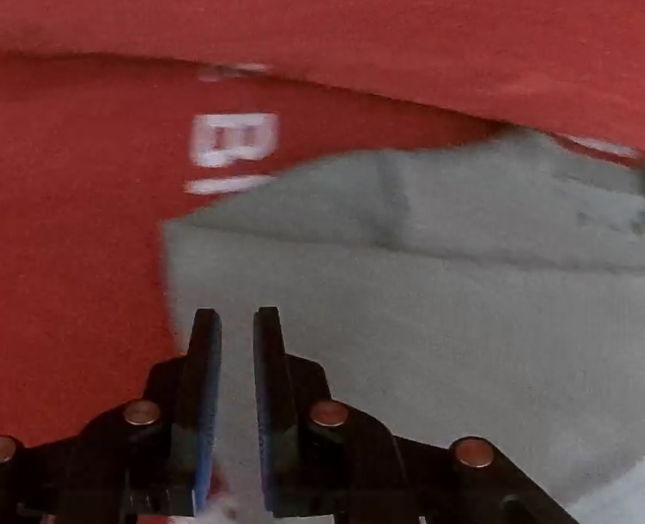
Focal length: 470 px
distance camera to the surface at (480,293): 24.0 centimeters.
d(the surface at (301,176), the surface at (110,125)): 10.0 centimeters.
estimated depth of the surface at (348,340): 21.3 centimeters.
